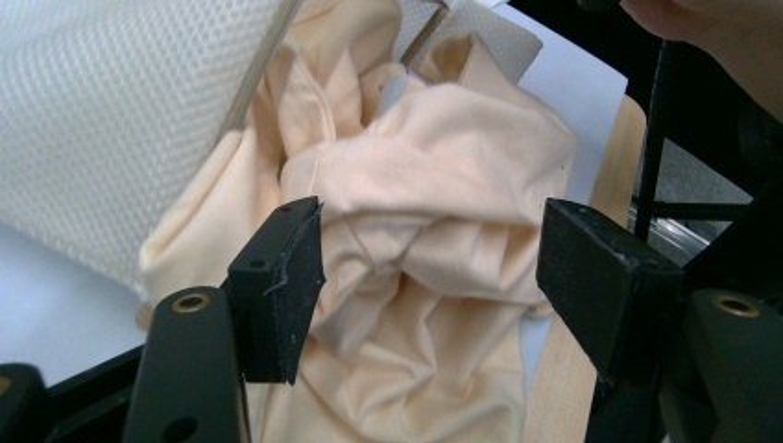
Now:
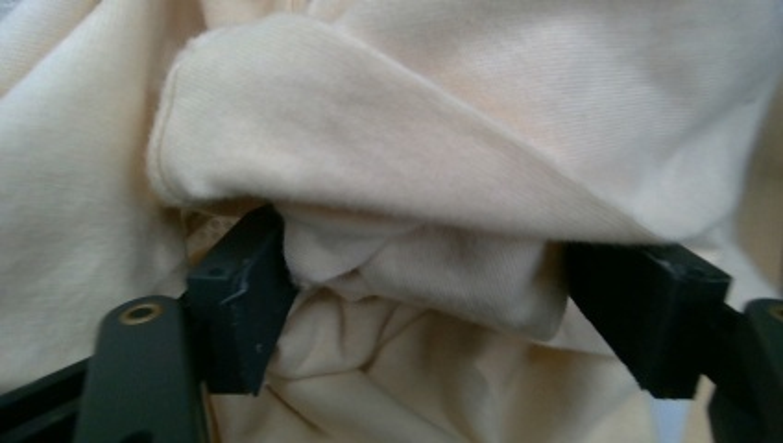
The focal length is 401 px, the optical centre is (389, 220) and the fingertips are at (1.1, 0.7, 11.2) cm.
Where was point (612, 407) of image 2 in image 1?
[500, 338]
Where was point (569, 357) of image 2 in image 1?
[481, 302]
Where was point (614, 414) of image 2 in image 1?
[501, 345]
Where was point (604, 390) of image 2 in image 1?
[496, 325]
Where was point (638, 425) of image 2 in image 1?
[514, 354]
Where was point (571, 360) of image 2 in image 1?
[482, 305]
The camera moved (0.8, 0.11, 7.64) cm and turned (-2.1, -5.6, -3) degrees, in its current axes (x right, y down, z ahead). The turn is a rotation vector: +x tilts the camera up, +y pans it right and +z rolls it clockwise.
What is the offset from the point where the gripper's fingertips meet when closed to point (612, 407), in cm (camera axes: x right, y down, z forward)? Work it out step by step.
Match in image 1: (500, 338)
Lens distortion: small
Without the rotation = (500, 338) rotated by (2.1, 5.6, 3) degrees = (536, 332)
Parallax in x = 536 - 612 = -76 px
Pixels from centre = 536 - 389 = 147 px
Depth = (focal length · move right - pixels from centre · move ahead) / parallax = (401 · 0.8 - 147 · 7.64) / (-76) = (320.8 - 1123.08) / (-76) = -802.28 / (-76) = 10.6 cm
Right of the camera = (x - centre x) · depth / focal length = (612 - 389) · 10.6 / 401 = 5.9 cm
Down from the camera = (y - centre y) · depth / focal length = (407 - 220) · 10.6 / 401 = 4.9 cm
Offset = (right, down, depth) - fingertips = (5.9, 4.9, 10.6) - (1.1, 0.7, 11.2) = (4.8, 4.2, -0.6) cm
Between the fingers? no
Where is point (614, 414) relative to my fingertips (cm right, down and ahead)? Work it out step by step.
Match in image 1: (501, 345)
Lens distortion: small
Without the rotation = (501, 345) rotated by (2.1, 5.6, 3) degrees = (536, 340)
Parallax in x = 536 - 614 = -78 px
Pixels from centre = 536 - 389 = 147 px
Depth = (focal length · move right - pixels from centre · move ahead) / parallax = (401 · 0.8 - 147 · 7.64) / (-78) = (320.8 - 1123.08) / (-78) = -802.28 / (-78) = 10.3 cm
Right of the camera = (x - centre x) · depth / focal length = (614 - 389) · 10.3 / 401 = 5.8 cm
Down from the camera = (y - centre y) · depth / focal length = (414 - 220) · 10.3 / 401 = 5.0 cm
Offset = (right, down, depth) - fingertips = (5.8, 5.0, 10.3) - (1.1, 0.7, 11.2) = (4.7, 4.3, -0.9) cm
Between the fingers? no
